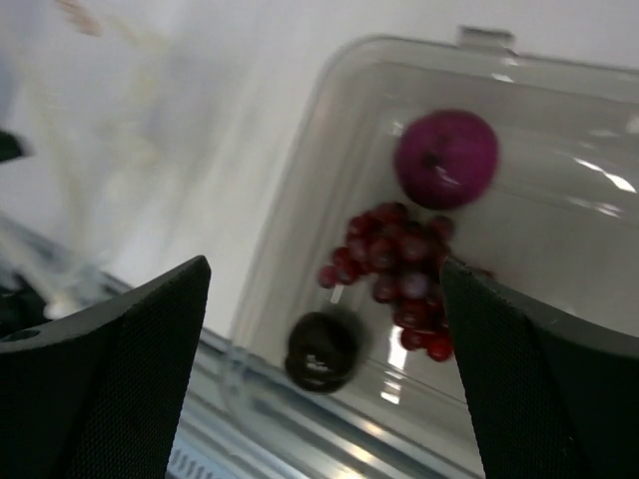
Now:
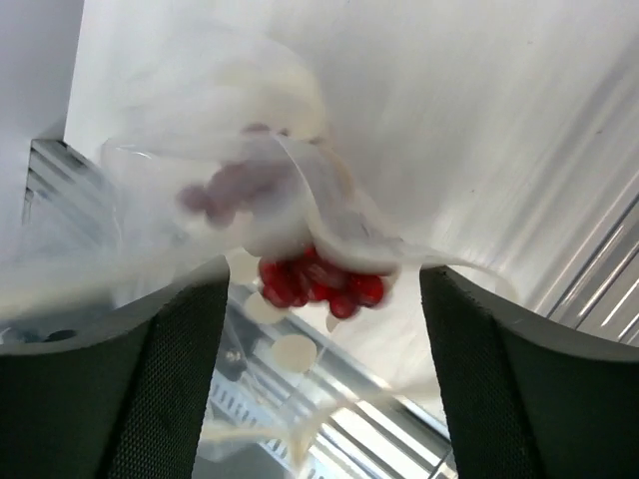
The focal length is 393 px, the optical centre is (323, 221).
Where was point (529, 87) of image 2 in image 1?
[295, 117]
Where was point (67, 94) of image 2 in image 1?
out of view
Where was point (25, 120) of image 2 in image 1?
out of view
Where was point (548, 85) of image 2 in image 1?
[305, 114]
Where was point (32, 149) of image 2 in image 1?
out of view
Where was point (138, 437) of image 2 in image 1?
on the gripper
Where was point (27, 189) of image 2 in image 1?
out of view
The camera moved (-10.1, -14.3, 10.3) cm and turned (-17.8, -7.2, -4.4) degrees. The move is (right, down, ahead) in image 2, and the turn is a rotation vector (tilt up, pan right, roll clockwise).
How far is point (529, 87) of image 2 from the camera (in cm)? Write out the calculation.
Match in image 1: (295, 117)
Lens distortion: small
With the camera's turn undone = (295, 117) rotated by (17.8, 7.2, 4.4) degrees = (359, -31)
Disparity in x = 359 - 529 = -170 px
Pixels from centre = 359 - 323 = 36 px
Depth = (focal length * move right - pixels from centre * move ahead) / disparity = (393 * (-10.1) - 36 * 10.3) / (-170) = (-3969.3 - 370.8) / (-170) = -4340.1 / (-170) = 25.5 cm
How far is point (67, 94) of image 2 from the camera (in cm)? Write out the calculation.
Match in image 1: out of view, so can't triangulate
Estimated depth ~ 52.0 cm
